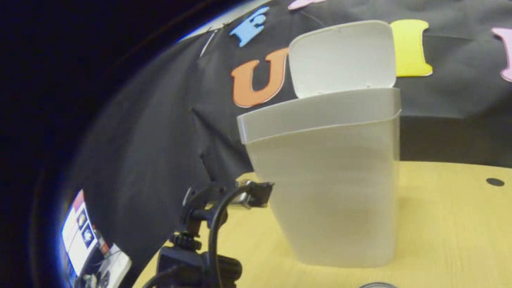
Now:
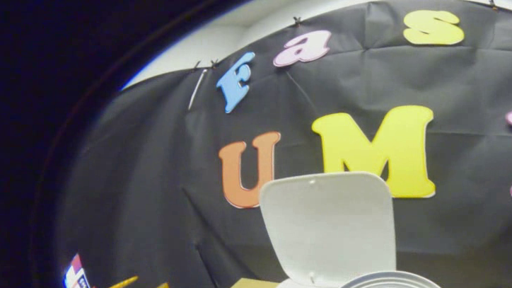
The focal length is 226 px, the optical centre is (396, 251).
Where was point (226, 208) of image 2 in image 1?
[235, 111]
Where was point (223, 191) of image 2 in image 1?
[233, 98]
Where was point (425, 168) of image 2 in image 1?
[423, 56]
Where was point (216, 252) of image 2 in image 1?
[219, 157]
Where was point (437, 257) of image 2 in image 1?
[437, 126]
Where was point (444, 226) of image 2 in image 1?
[442, 97]
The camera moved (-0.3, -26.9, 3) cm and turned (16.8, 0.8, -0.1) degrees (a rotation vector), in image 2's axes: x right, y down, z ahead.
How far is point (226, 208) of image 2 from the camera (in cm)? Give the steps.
In image 1: (235, 111)
Lens distortion: too large to triangulate
Depth ≈ 67.7 cm
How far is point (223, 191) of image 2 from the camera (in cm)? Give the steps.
In image 1: (233, 98)
Lens distortion: too large to triangulate
Depth ≈ 65.1 cm
